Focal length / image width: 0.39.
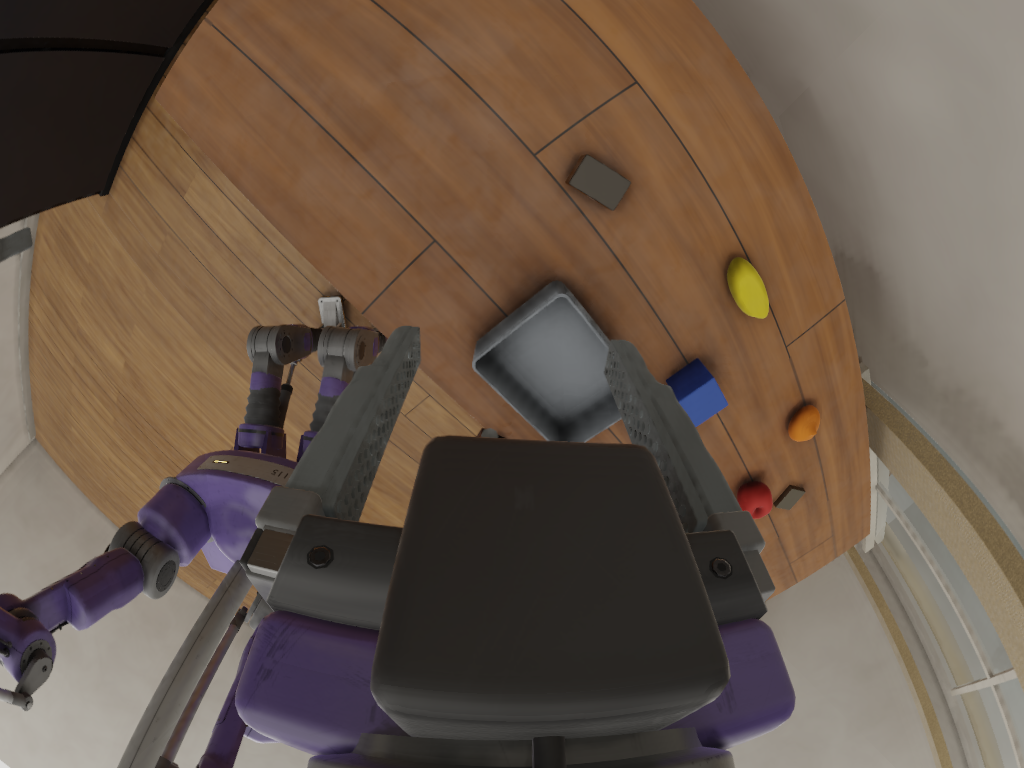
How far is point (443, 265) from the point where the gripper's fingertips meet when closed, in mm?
257

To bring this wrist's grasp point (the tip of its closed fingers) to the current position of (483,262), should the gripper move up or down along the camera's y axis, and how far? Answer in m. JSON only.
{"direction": "up", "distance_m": 0.109}

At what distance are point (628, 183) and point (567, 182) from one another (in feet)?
0.186

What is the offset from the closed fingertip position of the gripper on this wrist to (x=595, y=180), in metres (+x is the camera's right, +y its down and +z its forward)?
(0.074, -0.169, 0.151)

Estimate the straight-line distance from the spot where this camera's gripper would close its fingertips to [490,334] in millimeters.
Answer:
247

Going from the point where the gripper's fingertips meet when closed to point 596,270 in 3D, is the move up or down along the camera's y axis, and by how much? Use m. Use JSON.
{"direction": "up", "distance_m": 0.103}

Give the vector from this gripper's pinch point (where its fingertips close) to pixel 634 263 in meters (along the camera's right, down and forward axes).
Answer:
(0.127, -0.111, 0.218)

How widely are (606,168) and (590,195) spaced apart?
0.030 meters

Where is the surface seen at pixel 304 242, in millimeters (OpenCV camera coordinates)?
(-226, -154, 371)

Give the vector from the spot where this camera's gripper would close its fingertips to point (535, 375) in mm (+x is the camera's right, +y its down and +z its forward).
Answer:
(26, 5, 285)

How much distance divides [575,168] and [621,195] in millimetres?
49

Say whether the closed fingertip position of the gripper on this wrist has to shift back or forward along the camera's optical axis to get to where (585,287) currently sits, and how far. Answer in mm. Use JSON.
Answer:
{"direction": "forward", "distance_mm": 234}

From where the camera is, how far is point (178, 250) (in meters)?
1.053

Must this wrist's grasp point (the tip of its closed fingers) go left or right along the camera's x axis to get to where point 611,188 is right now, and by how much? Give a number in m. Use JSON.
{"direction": "right", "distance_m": 0.090}

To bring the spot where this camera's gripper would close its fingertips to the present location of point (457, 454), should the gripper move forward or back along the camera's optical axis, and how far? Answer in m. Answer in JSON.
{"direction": "back", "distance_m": 0.121}

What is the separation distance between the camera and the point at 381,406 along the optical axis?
113 millimetres

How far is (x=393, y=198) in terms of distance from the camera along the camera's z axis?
35.2 centimetres

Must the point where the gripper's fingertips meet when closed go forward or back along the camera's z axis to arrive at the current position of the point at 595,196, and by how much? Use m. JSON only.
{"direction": "forward", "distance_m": 0.159}

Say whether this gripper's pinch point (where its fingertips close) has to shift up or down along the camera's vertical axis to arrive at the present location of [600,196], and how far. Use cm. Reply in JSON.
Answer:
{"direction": "up", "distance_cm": 15.7}

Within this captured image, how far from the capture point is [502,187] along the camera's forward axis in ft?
1.145
